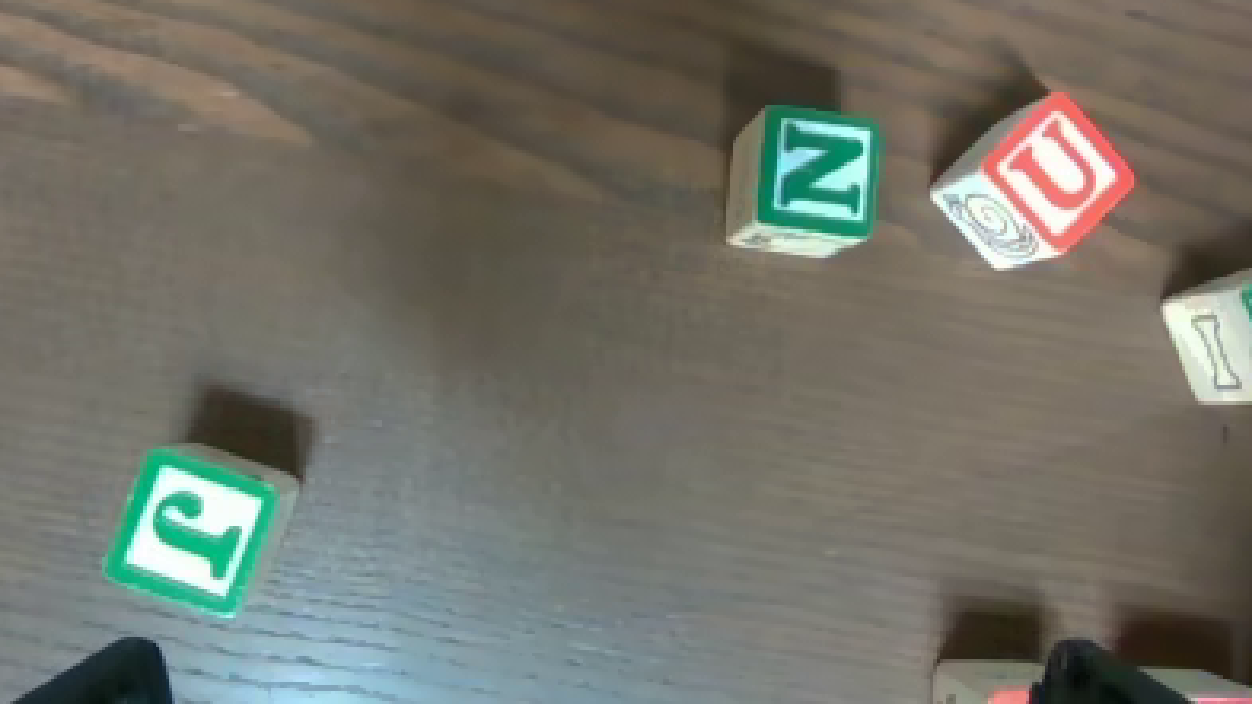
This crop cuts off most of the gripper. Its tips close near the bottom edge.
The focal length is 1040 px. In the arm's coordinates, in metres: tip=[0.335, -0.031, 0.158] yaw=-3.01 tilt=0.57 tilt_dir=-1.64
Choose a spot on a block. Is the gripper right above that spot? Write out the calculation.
Block: pixel (215, 498)
Going straight down, the gripper lands at: (501, 534)
Error right in the picture ~ -0.063 m
Error up in the picture ~ 0.010 m
Picture right, in the arm's axes = (cos(yaw), sin(yaw)) = (cos(-3.01), sin(-3.01)) = (-0.991, -0.131)
Picture up, in the arm's axes = (-sin(yaw), cos(yaw)) = (0.131, -0.991)
Move = error right * picture right + error up * picture up = -0.063 * (-0.991, -0.131) + 0.010 * (0.131, -0.991) = (0.064, -0.002) m
Target = tip + move = (0.335, -0.031) + (0.064, -0.002) = (0.399, -0.033) m
Length of the move = sqrt(0.064**2 + (-0.002)**2) = 0.064 m
Lined up (within 0.02 m)? 0.064 >= 0.02, so no
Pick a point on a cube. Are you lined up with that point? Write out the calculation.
Cube: pixel (810, 154)
Going straight down, the gripper lands at: (501, 534)
Error right in the picture ~ 0.070 m
Error up in the picture ~ 0.092 m
Picture right, in the arm's axes = (cos(yaw), sin(yaw)) = (cos(-3.01), sin(-3.01)) = (-0.991, -0.131)
Picture up, in the arm's axes = (-sin(yaw), cos(yaw)) = (0.131, -0.991)
Move = error right * picture right + error up * picture up = 0.070 * (-0.991, -0.131) + 0.092 * (0.131, -0.991) = (-0.057, -0.100) m
Target = tip + move = (0.335, -0.031) + (-0.057, -0.100) = (0.278, -0.131) m
Length of the move = sqrt((-0.057)**2 + (-0.100)**2) = 0.115 m
Lined up (within 0.02 m)? 0.115 >= 0.02, so no
